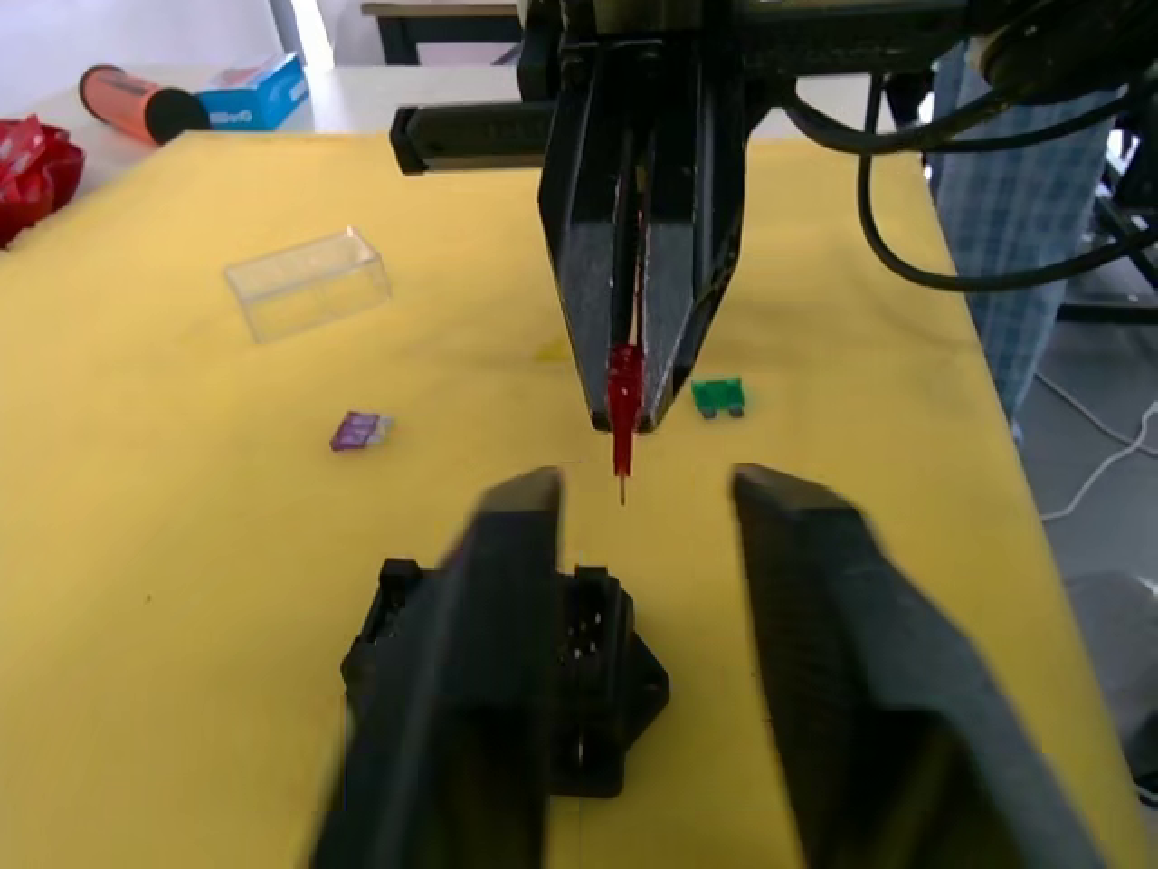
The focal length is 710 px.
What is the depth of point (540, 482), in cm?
9.1
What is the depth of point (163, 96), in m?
0.55
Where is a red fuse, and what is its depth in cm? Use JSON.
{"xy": [625, 366], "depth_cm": 9.8}
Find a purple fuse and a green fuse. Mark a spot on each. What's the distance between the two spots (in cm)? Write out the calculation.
Purple fuse: at (364, 429), depth ≈ 26.0 cm
Green fuse: at (713, 397), depth ≈ 25.7 cm
Gap in the image plane ≈ 12.8 cm
Depth gap = 26.0 − 25.7 = 0.3 cm
Straight-line distance = √(gap in the image plane² + depth gap²) = √(12.8² + 0.3²) = 12.8 cm
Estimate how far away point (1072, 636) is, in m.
0.18
